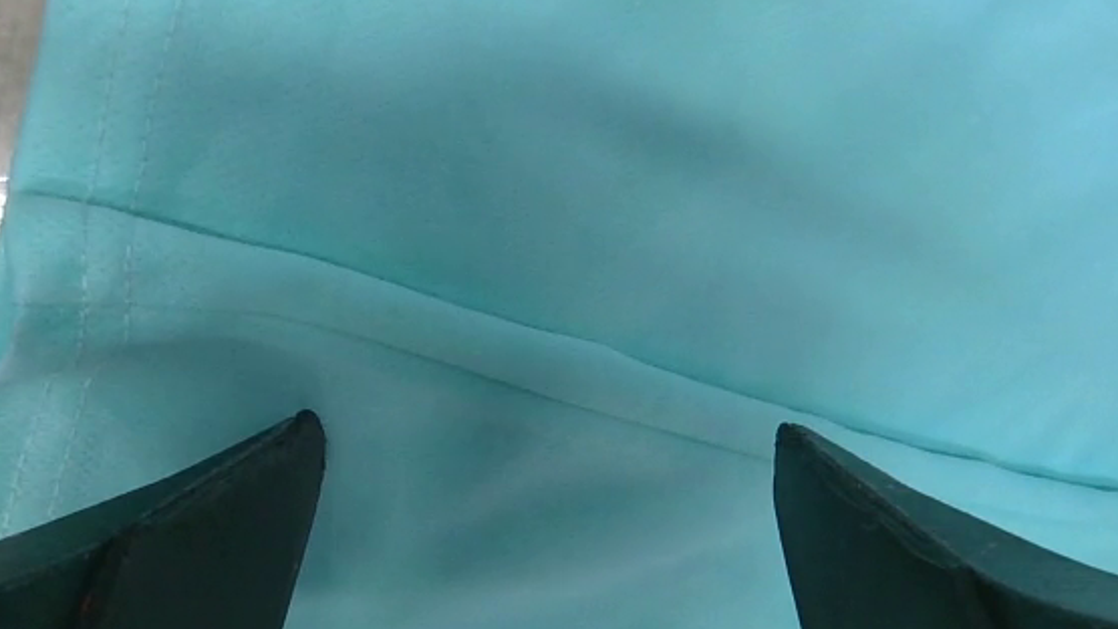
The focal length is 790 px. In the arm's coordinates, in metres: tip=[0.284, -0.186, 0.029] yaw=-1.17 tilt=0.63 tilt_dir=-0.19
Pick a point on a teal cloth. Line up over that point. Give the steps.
Teal cloth: at (567, 172)
Where the gripper would land: (516, 401)
Error right in the picture ≈ 0.011 m
Error up in the picture ≈ 0.046 m
Picture right, in the arm's axes = (cos(yaw), sin(yaw)) = (cos(-1.17), sin(-1.17)) = (0.390, -0.921)
Picture up, in the arm's axes = (-sin(yaw), cos(yaw)) = (0.921, 0.390)
Move = error right × picture right + error up × picture up = 0.011 × (0.390, -0.921) + 0.046 × (0.921, 0.390) = (0.047, 0.008) m
Goal = tip + move = (0.284, -0.186) + (0.047, 0.008) = (0.331, -0.178) m
Length of the move = √(0.047² + 0.008²) = 0.048 m
Lined up before moving (within 0.02 m)? 0.048 ≥ 0.02, so no
